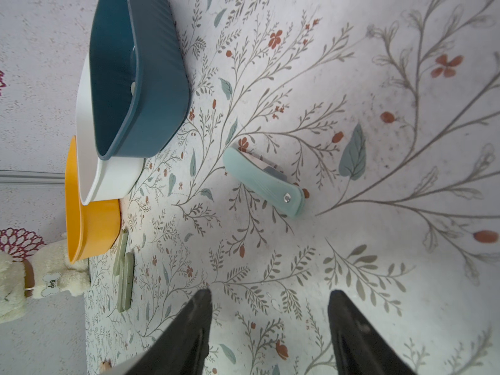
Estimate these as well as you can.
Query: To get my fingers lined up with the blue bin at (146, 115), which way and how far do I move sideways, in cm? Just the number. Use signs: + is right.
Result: -13.9
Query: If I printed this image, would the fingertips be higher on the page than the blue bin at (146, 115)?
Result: no
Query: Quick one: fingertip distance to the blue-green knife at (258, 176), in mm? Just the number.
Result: 103
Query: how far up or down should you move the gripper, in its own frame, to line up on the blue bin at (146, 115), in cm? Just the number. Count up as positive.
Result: 4.7
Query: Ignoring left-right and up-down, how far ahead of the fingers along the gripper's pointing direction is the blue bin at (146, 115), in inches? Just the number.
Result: 6.9
